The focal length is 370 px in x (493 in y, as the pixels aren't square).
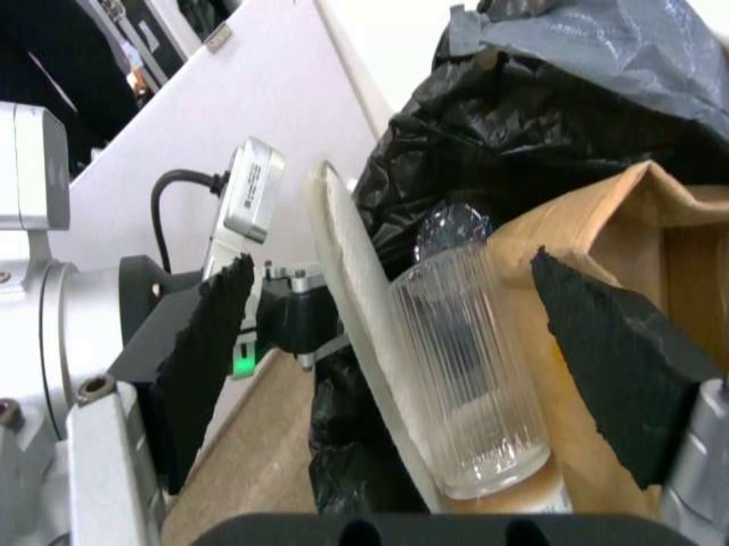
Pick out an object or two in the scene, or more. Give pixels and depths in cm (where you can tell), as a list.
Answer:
- clear ribbed bottle [468,365]
- brown paper bag [638,227]: 13.6 cm
- white slipper [357,302]: 17.1 cm

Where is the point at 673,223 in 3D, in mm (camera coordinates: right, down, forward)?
(105, -13, 126)

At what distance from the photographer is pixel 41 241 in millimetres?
177

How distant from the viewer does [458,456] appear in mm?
172

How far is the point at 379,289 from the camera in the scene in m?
0.180

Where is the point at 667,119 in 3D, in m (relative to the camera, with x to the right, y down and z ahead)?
(0.103, -0.040, 0.125)

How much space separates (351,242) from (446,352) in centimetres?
5.9

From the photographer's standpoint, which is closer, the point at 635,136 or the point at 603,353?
the point at 603,353

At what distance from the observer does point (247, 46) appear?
63.6 centimetres

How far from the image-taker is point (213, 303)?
101 millimetres

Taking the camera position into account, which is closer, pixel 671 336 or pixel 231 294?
pixel 671 336

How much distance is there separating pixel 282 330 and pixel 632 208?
0.163 metres

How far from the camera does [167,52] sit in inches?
78.42

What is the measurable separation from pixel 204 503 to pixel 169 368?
0.709 meters

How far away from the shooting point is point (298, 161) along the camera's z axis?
2.373 feet

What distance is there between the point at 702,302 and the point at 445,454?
0.110 metres

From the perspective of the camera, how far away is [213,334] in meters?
0.099
